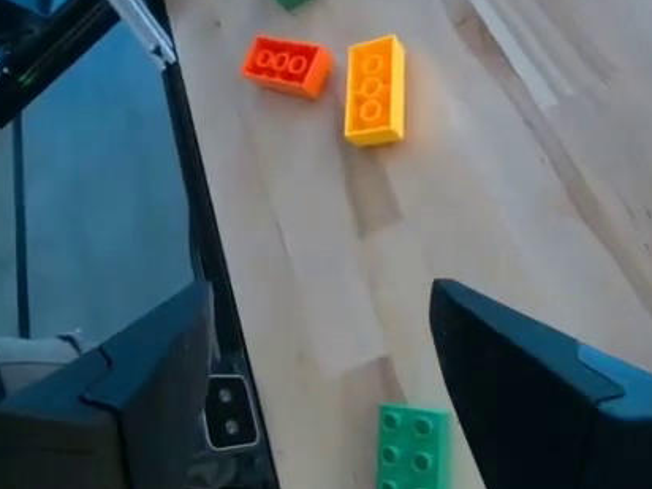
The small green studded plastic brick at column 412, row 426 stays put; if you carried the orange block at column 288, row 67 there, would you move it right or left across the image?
right

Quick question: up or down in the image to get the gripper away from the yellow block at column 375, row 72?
down

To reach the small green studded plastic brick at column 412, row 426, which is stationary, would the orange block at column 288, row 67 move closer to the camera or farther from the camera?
closer

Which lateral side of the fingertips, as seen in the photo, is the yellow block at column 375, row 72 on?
right

